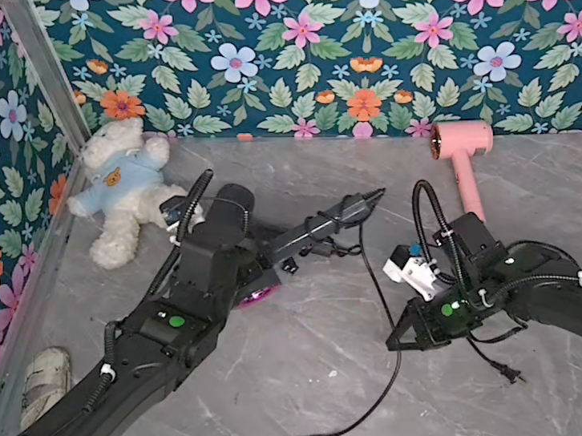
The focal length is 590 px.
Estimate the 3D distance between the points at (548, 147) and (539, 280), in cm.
68.0
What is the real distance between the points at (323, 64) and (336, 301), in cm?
44.9
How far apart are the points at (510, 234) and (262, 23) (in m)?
0.595
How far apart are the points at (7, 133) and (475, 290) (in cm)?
83.2
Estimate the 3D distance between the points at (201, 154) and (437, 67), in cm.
50.4
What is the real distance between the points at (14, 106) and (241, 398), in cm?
64.6
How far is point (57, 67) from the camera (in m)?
1.117
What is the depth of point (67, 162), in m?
1.239
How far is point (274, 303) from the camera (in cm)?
99.2
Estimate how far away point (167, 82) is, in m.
1.155
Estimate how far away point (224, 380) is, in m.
0.912
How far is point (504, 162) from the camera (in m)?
1.213
